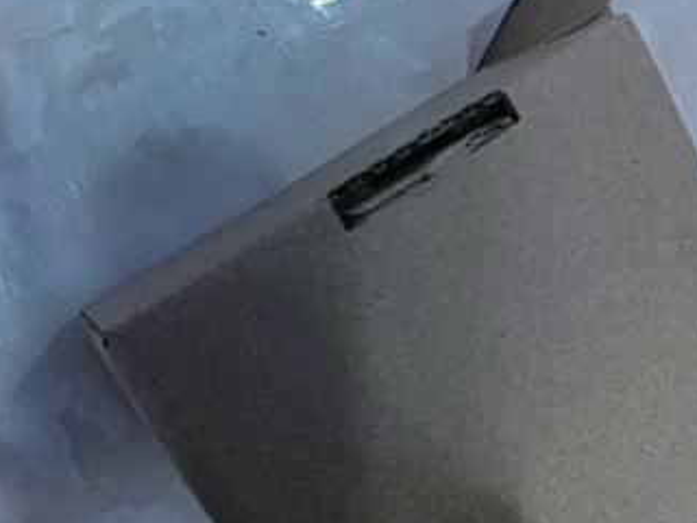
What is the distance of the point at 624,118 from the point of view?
0.116 metres

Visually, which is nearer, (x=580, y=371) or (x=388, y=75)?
(x=580, y=371)

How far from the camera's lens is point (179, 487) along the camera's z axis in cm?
13.5

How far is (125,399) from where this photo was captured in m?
0.132

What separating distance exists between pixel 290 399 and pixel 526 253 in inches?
1.55

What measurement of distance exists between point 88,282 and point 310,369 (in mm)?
55

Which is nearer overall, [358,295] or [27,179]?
[358,295]

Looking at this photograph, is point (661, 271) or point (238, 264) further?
point (661, 271)

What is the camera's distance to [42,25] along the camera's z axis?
0.128 m

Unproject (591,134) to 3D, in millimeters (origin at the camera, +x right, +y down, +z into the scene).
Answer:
(37, -19, 113)

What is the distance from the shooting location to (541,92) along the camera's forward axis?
0.361 feet

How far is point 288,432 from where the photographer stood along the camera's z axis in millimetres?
93

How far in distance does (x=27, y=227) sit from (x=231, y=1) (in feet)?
0.189

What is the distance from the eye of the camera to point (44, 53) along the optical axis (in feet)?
0.419

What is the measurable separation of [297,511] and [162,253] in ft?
0.196

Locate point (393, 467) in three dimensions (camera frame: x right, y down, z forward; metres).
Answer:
(0.006, 0.027, 0.098)

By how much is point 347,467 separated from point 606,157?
0.061 meters

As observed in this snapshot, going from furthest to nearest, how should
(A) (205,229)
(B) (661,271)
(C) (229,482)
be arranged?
(A) (205,229), (B) (661,271), (C) (229,482)

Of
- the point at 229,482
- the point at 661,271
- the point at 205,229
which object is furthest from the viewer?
the point at 205,229

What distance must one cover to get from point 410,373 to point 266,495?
0.080 feet

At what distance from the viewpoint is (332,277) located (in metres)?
0.096

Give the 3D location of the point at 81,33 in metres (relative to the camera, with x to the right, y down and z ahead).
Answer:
(-0.049, -0.041, 0.130)

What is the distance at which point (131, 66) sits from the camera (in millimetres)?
134
